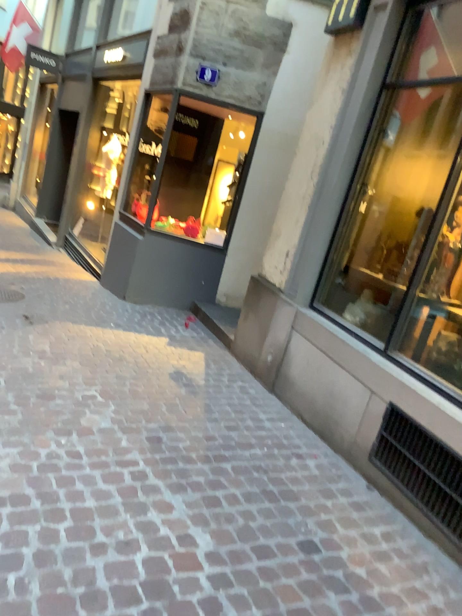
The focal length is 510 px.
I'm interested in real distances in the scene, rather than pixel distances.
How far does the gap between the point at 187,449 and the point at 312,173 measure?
215 centimetres

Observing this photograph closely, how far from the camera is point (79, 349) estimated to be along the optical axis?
3.76 meters

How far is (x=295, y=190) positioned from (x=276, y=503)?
7.85 ft

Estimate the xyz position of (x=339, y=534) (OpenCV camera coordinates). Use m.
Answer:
(0.46, 0.98, 2.16)

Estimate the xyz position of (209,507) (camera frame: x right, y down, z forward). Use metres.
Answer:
(-0.09, 0.86, 2.13)

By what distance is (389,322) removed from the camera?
3223mm

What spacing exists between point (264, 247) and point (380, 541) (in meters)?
2.61

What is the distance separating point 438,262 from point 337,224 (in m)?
0.84

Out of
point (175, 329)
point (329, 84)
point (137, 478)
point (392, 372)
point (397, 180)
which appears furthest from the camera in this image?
point (175, 329)

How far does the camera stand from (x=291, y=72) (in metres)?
3.94

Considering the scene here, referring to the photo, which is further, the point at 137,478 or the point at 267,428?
the point at 267,428

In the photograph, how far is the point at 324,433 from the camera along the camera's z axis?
9.98ft

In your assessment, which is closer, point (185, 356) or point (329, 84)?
point (329, 84)

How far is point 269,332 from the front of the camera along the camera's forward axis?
3.83 metres

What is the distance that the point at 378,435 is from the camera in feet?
8.70

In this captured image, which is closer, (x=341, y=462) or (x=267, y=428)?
(x=341, y=462)

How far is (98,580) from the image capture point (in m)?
1.61

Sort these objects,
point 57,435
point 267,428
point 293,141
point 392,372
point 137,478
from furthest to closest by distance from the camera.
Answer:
point 293,141 → point 267,428 → point 392,372 → point 57,435 → point 137,478

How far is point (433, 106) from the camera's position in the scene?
128 inches

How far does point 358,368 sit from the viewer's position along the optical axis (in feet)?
9.38

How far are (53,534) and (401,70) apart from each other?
10.5ft

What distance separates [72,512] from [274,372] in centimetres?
202

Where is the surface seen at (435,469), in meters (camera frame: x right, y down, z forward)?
(0.92, 0.75, 2.31)
